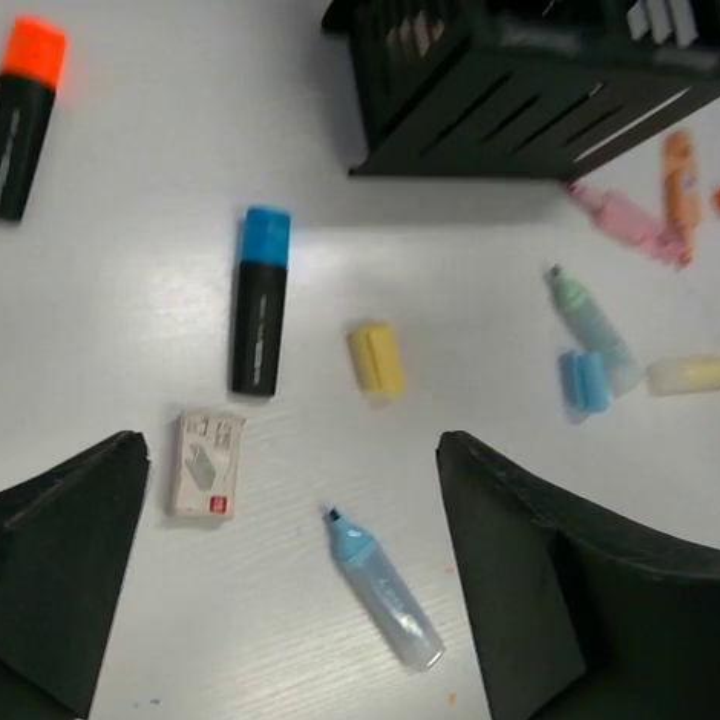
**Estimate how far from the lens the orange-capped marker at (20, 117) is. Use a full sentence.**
The range from the camera to the orange-capped marker at (20, 117) is 11.4 inches.

